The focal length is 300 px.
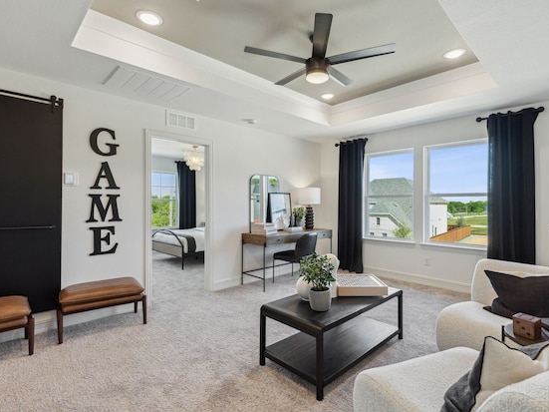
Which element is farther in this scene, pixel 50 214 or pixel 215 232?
pixel 215 232

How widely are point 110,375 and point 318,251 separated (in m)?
4.01

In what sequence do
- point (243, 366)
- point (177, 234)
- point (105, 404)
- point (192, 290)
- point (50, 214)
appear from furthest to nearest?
1. point (177, 234)
2. point (192, 290)
3. point (50, 214)
4. point (243, 366)
5. point (105, 404)

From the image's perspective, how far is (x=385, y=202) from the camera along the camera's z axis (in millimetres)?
5047

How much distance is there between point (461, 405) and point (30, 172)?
354cm

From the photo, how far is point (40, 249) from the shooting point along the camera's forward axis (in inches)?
114

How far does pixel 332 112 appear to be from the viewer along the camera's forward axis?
4.48 meters

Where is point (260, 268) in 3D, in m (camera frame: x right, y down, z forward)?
(-0.21, 1.00, 4.80)

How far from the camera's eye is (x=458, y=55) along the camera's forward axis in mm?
2882

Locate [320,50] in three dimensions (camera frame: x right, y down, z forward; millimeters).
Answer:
(367, -1235, 2386)

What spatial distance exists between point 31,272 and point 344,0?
3519 millimetres

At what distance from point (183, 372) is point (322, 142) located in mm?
4558

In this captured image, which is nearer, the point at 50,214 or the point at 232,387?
the point at 232,387

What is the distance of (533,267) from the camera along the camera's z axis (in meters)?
2.31

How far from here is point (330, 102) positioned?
430 centimetres

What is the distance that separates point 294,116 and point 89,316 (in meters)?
3.29

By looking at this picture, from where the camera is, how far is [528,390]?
0.66 m

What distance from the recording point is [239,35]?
2.59 metres

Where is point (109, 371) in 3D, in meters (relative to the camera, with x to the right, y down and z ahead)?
(-1.20, 1.20, 2.24)

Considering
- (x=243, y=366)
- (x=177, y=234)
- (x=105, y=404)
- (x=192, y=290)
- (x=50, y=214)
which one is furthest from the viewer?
(x=177, y=234)

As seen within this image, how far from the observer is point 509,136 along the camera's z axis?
140 inches

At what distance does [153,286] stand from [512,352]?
437 cm

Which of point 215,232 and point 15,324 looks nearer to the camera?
point 15,324
